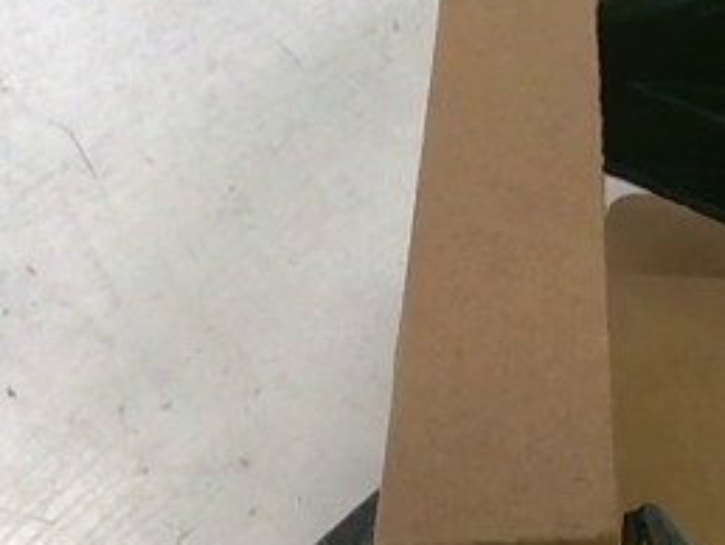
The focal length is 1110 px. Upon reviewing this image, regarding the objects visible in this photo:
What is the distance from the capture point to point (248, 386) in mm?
307

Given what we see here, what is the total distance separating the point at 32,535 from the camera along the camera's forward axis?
0.282 metres

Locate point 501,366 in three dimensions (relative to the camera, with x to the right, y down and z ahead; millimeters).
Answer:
(15, 10, 115)

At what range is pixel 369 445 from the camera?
30.7 cm

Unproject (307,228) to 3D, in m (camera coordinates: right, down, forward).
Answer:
(-0.014, -0.012, 0.327)

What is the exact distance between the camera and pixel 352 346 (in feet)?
1.039

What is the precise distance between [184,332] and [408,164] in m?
0.085

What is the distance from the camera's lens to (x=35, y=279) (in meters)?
0.306

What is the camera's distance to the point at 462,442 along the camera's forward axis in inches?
4.34

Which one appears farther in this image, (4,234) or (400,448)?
(4,234)

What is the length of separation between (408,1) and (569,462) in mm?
277

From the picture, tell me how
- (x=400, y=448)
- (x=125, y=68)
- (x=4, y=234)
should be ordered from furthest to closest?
(x=125, y=68)
(x=4, y=234)
(x=400, y=448)

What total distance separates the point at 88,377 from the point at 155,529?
4.3cm

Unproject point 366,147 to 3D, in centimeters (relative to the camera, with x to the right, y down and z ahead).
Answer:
(0.2, -3.7, 34.0)

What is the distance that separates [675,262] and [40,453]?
164 mm

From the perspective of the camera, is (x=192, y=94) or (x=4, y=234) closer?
(x=4, y=234)

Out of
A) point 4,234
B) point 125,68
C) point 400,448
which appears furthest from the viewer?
point 125,68

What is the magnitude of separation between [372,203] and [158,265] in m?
0.064

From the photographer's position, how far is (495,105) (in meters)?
0.147

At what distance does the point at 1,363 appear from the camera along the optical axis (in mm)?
297

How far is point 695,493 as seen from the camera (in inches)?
7.97

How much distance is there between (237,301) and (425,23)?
11.2 cm
